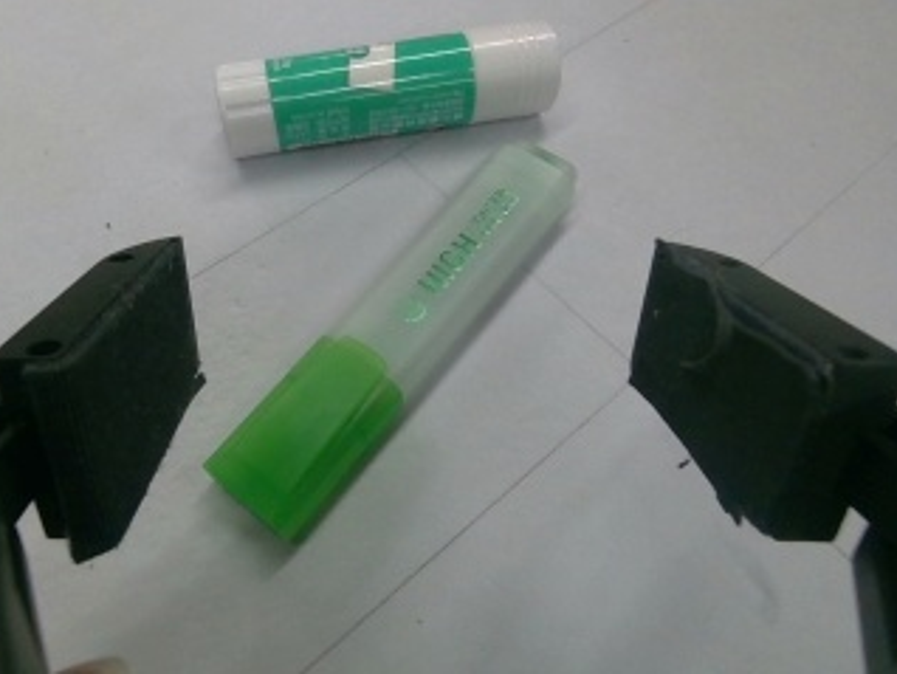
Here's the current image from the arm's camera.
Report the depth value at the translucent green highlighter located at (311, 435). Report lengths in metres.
0.127 metres from the camera.
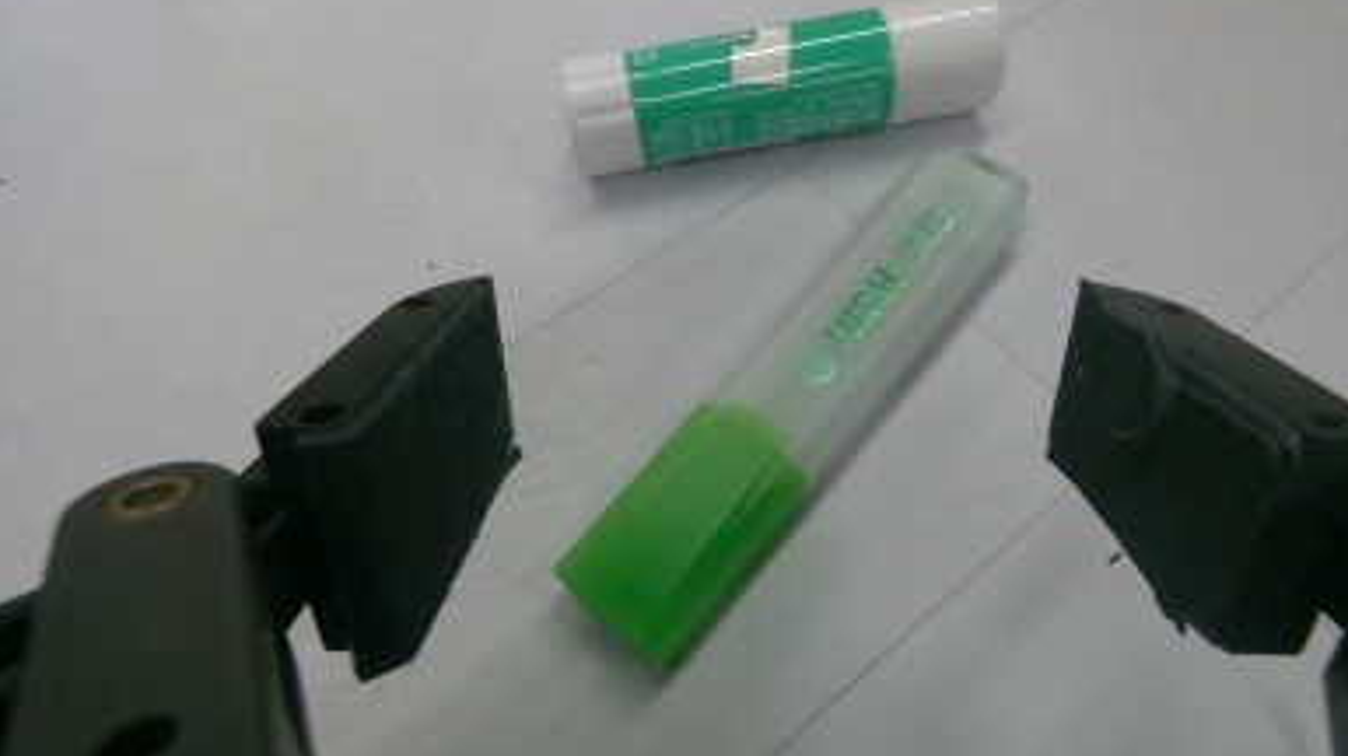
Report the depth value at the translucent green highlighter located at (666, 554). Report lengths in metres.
0.121 metres from the camera.
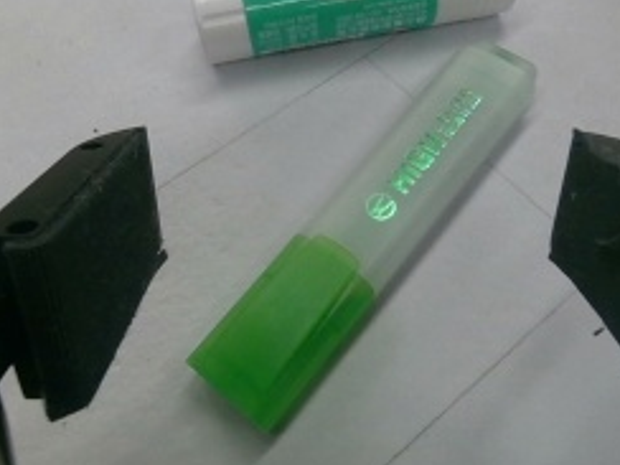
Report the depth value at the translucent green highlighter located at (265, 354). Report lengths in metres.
0.118 metres from the camera.
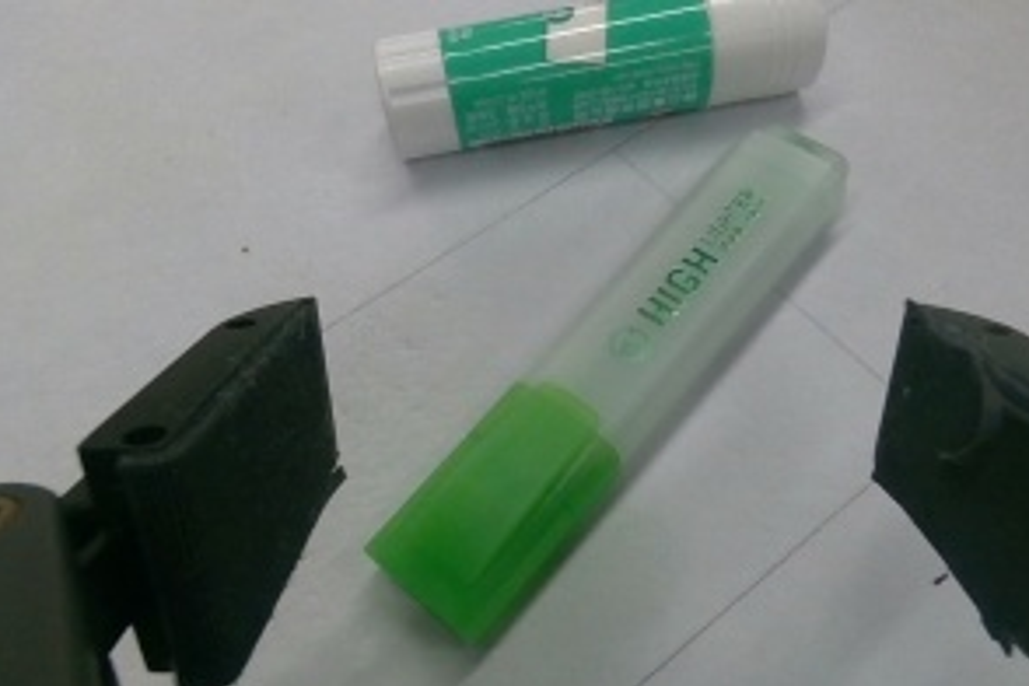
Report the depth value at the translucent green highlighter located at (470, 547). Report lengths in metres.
0.120 metres from the camera.
